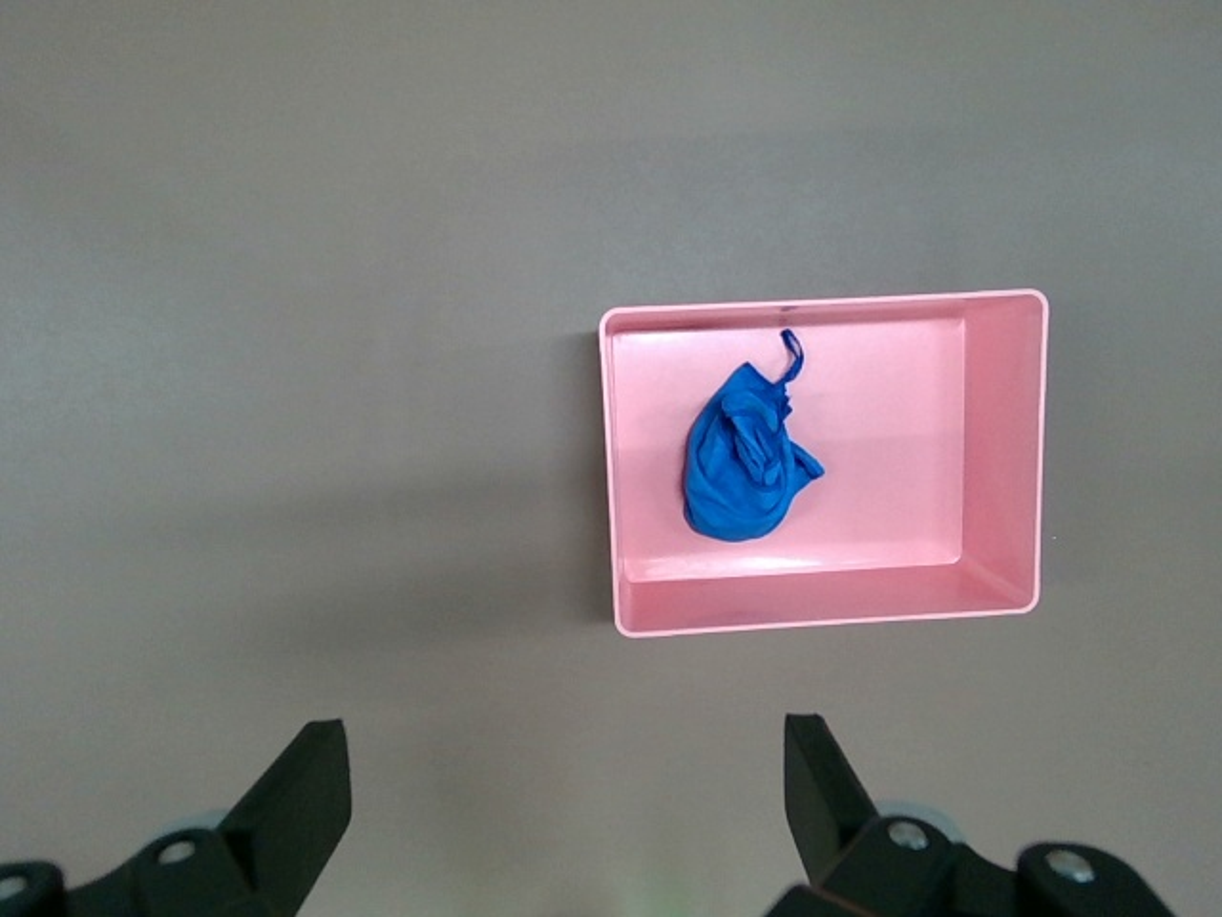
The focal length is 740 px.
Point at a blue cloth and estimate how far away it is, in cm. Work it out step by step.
Pixel: (745, 476)
Endpoints: (710, 401), (805, 485)
Size in the image = √((805 − 710)² + (485 − 401)²) = 127 px
Real size ≈ 10.3 cm
Distance = focal length × real size / size in the image = 740 × 10.3 / 127 = 60.0 cm
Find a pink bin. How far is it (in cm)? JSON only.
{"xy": [919, 390], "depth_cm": 61.8}
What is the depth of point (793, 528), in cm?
63.4
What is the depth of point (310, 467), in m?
0.618
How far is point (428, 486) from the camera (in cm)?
62.2
